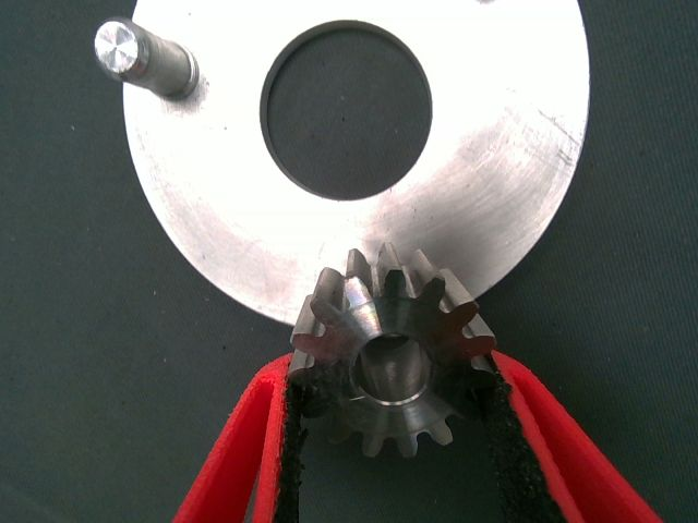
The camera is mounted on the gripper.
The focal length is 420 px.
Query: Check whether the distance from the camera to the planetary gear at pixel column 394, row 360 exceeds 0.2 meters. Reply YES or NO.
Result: NO
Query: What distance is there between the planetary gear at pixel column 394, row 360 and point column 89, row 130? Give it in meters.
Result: 0.123 meters
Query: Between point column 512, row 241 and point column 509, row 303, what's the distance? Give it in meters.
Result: 0.022 meters
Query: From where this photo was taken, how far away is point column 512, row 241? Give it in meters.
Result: 0.127 meters
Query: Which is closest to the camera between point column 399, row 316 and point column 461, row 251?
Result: Point column 399, row 316
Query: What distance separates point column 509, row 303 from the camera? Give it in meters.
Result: 0.137 meters
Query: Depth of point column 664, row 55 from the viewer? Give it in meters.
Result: 0.118 meters
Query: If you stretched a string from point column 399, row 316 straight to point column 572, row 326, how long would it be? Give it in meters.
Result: 0.085 meters
